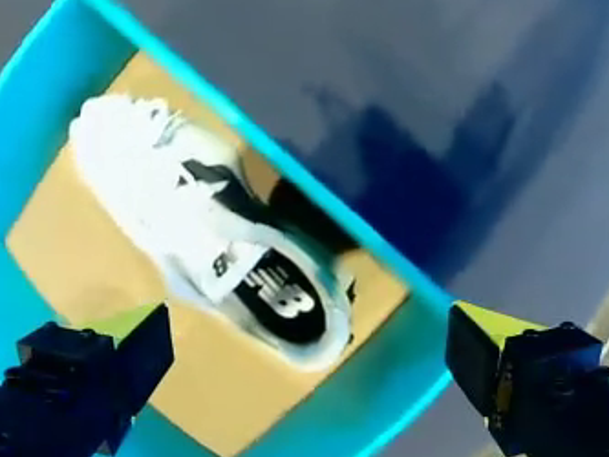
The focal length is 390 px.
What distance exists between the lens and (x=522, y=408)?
6.8cm

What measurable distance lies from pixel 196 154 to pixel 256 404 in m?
0.26

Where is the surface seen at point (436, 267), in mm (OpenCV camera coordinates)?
(128, 41, 364)

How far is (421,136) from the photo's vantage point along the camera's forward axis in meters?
0.35

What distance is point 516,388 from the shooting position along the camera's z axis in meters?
0.07

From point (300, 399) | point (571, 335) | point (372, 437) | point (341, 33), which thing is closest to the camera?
point (571, 335)

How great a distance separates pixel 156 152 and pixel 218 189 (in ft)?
0.18

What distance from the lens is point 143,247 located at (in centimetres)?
26.4

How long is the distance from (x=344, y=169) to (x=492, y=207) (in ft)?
0.52

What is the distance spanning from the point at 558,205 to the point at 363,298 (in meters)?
0.24

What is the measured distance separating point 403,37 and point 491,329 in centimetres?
33.4

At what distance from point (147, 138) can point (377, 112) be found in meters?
0.21

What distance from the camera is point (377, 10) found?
335mm

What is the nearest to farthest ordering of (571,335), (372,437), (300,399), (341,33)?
(571,335), (372,437), (341,33), (300,399)

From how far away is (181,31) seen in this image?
1.094 ft

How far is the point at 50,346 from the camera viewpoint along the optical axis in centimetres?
6.7

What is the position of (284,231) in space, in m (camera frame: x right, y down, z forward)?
(-0.014, 0.002, 0.276)

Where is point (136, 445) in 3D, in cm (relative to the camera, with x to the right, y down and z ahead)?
(-15.8, 21.5, 30.5)

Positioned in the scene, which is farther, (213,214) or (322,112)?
(322,112)

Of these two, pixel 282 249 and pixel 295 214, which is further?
pixel 295 214

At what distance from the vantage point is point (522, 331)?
82 millimetres

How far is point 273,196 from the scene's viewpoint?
1.142 ft

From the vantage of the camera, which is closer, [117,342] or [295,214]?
[117,342]
